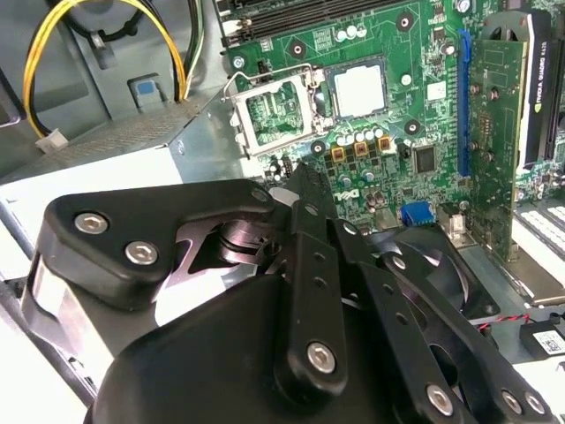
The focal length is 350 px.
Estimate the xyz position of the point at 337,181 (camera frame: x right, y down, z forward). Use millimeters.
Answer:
(47, -24, 294)

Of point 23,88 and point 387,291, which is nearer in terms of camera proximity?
point 387,291

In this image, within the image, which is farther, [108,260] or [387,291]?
[387,291]

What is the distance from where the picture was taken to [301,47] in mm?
246

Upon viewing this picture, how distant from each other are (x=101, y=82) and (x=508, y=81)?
0.280 m

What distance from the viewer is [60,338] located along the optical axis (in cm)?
7.9

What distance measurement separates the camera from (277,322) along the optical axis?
75 millimetres

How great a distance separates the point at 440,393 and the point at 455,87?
0.810 feet

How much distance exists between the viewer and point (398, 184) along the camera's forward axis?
294 mm

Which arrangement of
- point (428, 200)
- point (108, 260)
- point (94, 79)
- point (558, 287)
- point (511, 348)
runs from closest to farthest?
point (108, 260), point (511, 348), point (558, 287), point (94, 79), point (428, 200)

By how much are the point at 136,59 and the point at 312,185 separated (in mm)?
196

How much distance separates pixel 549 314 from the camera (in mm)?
200

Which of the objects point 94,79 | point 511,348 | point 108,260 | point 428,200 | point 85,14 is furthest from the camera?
point 428,200

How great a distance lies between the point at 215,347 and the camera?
0.064 metres

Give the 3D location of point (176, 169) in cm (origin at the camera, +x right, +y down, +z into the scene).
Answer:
(-4.2, -1.6, 14.0)

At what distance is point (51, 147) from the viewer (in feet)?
0.655

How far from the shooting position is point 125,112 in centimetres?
27.7

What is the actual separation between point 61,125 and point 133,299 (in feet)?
0.682

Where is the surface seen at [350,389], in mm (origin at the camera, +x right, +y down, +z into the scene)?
(13, 35, 68)

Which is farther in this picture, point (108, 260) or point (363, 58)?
point (363, 58)

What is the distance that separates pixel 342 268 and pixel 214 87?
209 millimetres

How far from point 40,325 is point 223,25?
0.208 meters

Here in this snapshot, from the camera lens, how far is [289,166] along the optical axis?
28.7 cm
